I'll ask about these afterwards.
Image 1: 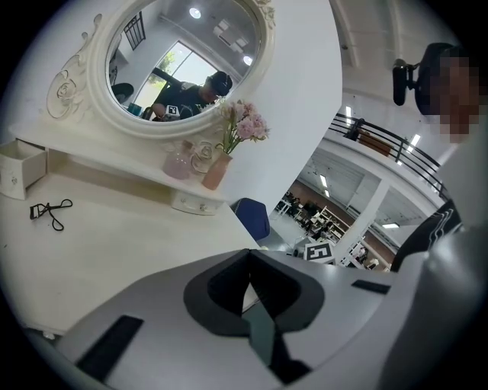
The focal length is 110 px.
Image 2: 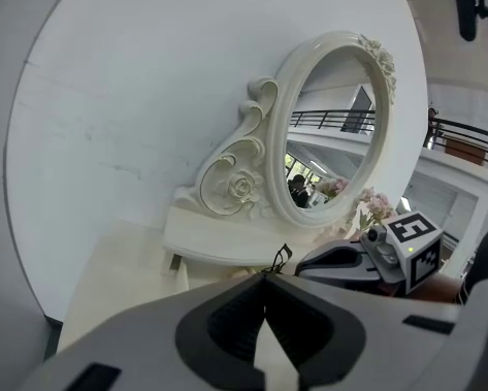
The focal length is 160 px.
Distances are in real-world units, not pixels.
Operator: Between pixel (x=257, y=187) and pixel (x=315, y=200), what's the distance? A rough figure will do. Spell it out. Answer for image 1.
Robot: Four hundred forty-six centimetres
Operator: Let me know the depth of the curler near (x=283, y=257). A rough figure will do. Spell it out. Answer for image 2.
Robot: Thirty-five centimetres
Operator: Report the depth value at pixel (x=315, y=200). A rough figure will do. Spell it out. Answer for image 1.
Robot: Four hundred twenty-one centimetres
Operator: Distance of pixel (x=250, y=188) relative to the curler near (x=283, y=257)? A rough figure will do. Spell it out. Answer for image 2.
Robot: Eighteen centimetres
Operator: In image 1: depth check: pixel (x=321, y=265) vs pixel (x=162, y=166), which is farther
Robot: Pixel (x=162, y=166)
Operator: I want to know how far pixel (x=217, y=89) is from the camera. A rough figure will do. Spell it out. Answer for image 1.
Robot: Thirty-one centimetres
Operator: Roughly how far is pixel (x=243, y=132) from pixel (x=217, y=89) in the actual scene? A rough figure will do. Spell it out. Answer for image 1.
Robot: Twenty-five centimetres
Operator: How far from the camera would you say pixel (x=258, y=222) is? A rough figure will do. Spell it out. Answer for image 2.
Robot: Forty-one centimetres
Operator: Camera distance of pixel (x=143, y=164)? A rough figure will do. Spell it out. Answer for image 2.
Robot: Thirty centimetres
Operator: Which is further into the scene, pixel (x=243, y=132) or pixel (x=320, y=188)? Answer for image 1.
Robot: Pixel (x=320, y=188)
